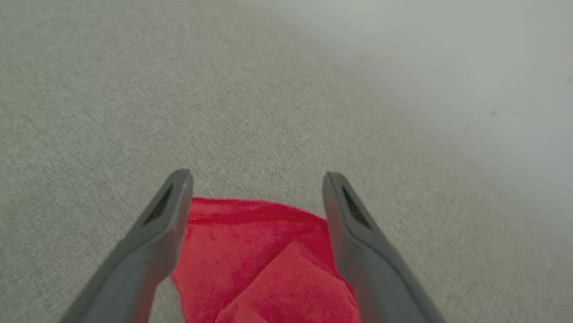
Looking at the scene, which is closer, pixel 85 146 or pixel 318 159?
pixel 85 146

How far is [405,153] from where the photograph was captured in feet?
0.96

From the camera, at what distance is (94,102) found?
9.15 inches

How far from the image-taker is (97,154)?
212 mm

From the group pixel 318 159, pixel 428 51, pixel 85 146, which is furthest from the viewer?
pixel 428 51

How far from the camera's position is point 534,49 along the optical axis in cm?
39.9

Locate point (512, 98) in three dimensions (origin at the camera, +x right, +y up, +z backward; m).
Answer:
(0.297, 0.083, -0.452)

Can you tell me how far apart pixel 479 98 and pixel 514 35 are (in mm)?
100

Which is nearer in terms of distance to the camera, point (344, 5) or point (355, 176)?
point (355, 176)

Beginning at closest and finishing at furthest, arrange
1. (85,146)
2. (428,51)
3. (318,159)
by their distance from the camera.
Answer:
1. (85,146)
2. (318,159)
3. (428,51)

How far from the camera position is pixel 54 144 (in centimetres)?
20.9

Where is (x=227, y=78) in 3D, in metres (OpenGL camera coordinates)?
(-0.051, 0.071, -0.279)

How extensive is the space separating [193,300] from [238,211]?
0.05 m

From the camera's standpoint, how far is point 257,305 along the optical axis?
6.45 inches

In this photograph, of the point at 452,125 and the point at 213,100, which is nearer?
the point at 213,100

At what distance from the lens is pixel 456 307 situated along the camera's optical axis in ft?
0.74

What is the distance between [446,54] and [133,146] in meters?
0.44

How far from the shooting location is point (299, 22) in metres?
0.61

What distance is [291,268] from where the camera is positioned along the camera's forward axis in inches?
6.89

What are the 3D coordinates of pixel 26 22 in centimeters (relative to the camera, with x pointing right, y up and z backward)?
(-22.9, 12.2, -26.2)

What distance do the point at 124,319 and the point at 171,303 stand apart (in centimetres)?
13.2

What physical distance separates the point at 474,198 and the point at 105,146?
0.949 ft

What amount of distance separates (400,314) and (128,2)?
0.35 metres
